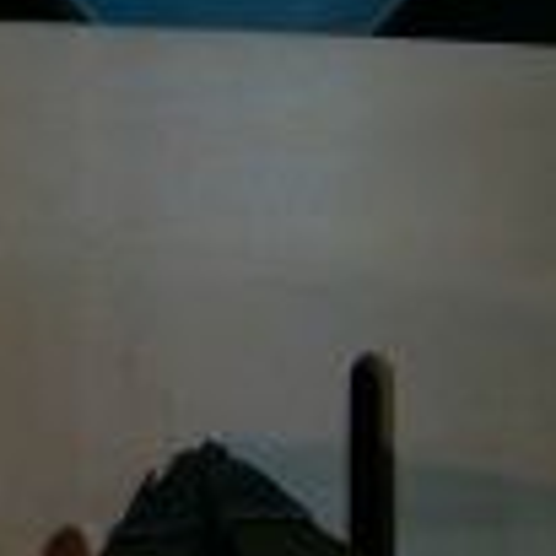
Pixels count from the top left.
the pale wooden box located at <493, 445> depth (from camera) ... 0.13 m
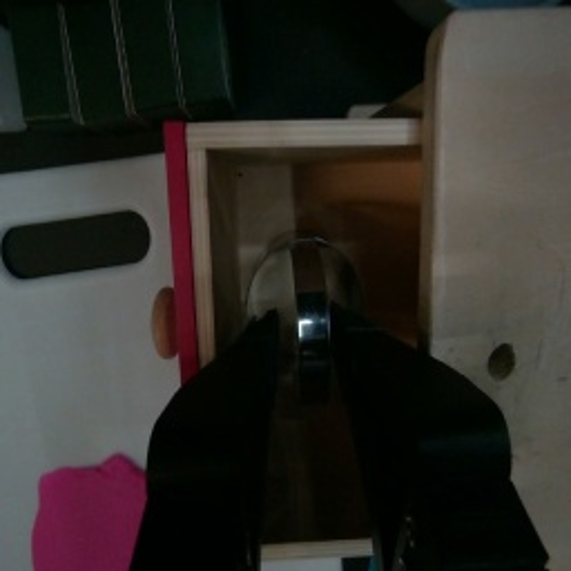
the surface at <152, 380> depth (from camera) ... 0.21 m
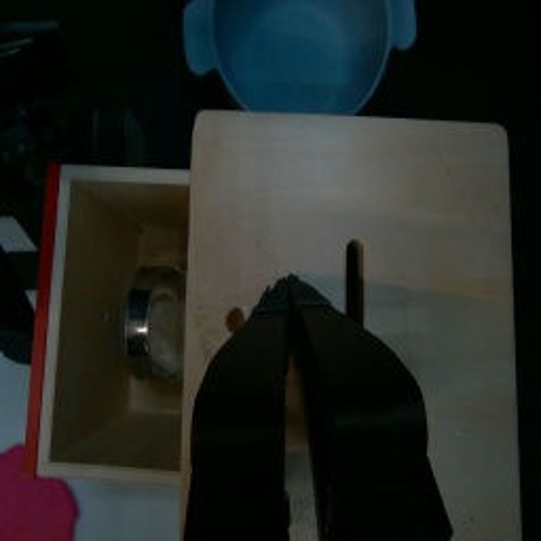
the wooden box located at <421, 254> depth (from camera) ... 0.13 m
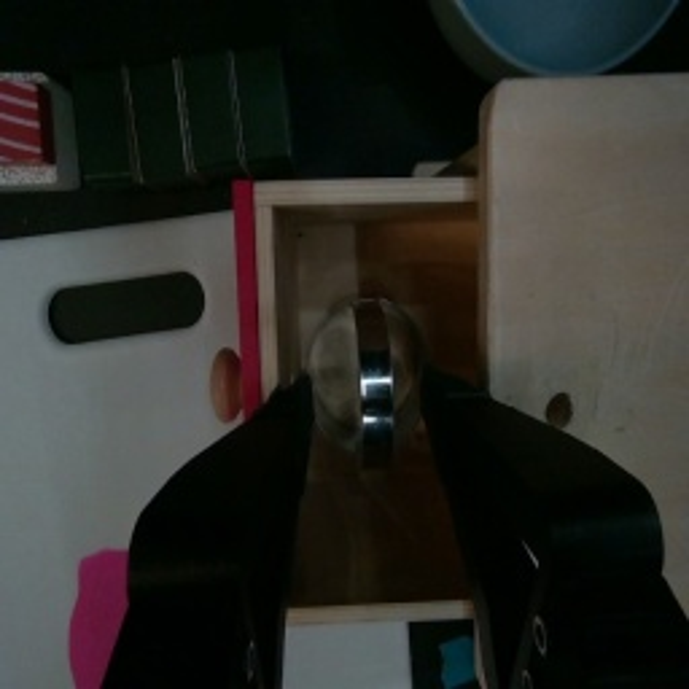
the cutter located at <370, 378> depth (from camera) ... 0.15 m
